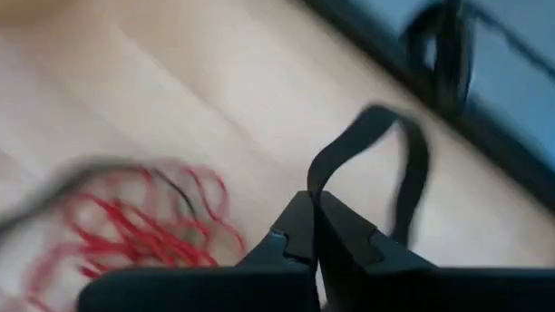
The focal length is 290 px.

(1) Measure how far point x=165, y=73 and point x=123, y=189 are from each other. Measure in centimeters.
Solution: The real-world distance between point x=165, y=73 and point x=123, y=189 is approximately 7.4 cm.
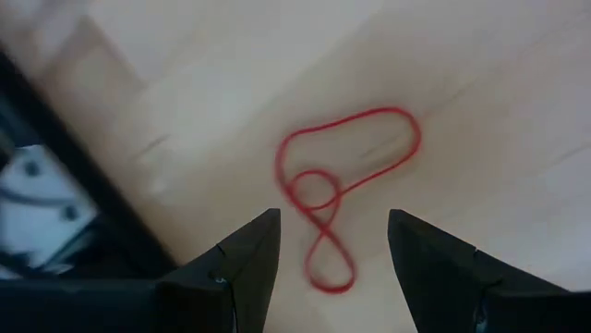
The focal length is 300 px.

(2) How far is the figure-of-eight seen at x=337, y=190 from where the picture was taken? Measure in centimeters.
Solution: The figure-of-eight seen at x=337, y=190 has a depth from the camera of 15.1 cm.
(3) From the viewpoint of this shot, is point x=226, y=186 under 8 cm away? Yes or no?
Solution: no
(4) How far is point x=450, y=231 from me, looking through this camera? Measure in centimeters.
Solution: The distance from the camera to point x=450, y=231 is 14.4 cm.
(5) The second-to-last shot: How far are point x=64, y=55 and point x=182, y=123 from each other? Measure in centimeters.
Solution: The 3D distance between point x=64, y=55 and point x=182, y=123 comes to 8.1 cm.
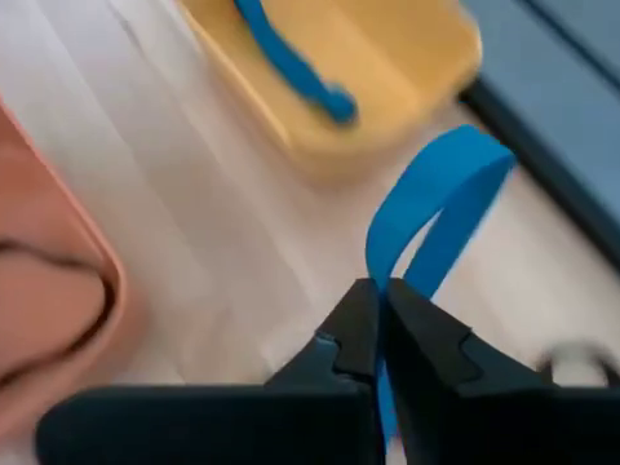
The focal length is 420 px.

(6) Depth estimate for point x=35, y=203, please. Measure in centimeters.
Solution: In camera coordinates, point x=35, y=203 has a depth of 29.1 cm.
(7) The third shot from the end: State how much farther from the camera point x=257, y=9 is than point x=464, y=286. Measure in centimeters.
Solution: Relative to point x=464, y=286, point x=257, y=9 is further back by 17.1 cm.
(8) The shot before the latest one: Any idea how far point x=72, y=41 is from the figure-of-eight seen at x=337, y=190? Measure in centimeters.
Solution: As the crow flies, point x=72, y=41 to the figure-of-eight seen at x=337, y=190 is 16.2 cm.
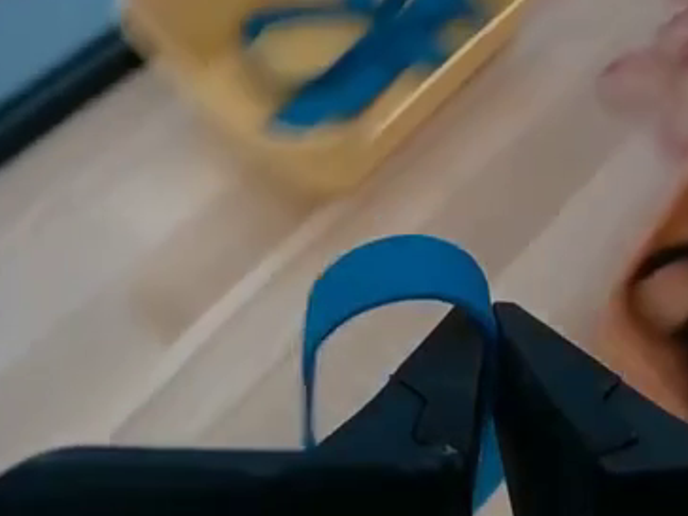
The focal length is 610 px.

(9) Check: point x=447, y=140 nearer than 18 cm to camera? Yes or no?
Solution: no
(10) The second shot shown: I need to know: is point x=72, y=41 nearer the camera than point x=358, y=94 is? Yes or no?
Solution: no
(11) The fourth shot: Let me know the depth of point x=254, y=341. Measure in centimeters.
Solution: The distance between the lens and point x=254, y=341 is 30.3 cm.
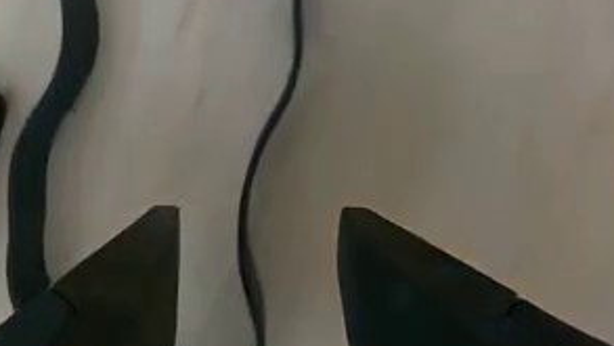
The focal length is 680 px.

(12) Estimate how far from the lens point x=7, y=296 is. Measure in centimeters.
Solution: The scene depth at point x=7, y=296 is 12.9 cm.
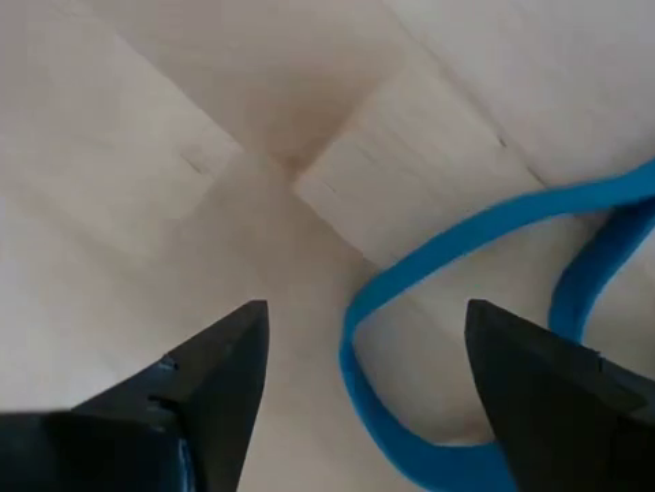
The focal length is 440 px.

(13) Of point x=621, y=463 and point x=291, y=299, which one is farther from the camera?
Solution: Ranking point x=291, y=299 and point x=621, y=463 by depth, the farther comes out as point x=291, y=299.
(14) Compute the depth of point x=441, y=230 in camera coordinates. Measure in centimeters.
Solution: In this image, the depth of point x=441, y=230 is roughly 11.8 cm.
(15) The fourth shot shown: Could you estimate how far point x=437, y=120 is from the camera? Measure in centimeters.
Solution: In camera coordinates, point x=437, y=120 has a depth of 34.1 cm.
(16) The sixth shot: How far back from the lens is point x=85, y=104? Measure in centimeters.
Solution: The z-distance from the camera to point x=85, y=104 is 11.6 cm.
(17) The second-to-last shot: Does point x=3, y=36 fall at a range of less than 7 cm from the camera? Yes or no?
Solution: no
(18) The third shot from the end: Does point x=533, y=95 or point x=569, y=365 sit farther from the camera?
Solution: For point x=533, y=95 versus point x=569, y=365, the deeper object is point x=533, y=95.
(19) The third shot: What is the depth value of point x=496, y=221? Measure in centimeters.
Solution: The range from the camera to point x=496, y=221 is 30.3 cm.
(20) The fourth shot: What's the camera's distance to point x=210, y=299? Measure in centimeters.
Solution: Point x=210, y=299 is at a depth of 31.2 cm.
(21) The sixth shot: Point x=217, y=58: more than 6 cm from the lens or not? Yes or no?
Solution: yes
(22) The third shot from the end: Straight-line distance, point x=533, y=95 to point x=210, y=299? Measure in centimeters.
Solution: Straight-line distance, point x=533, y=95 to point x=210, y=299: 21.2 cm.
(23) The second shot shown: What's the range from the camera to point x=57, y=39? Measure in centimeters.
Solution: The image puts point x=57, y=39 at a depth of 16.1 cm.
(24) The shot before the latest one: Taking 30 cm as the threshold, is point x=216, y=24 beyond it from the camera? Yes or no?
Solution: no
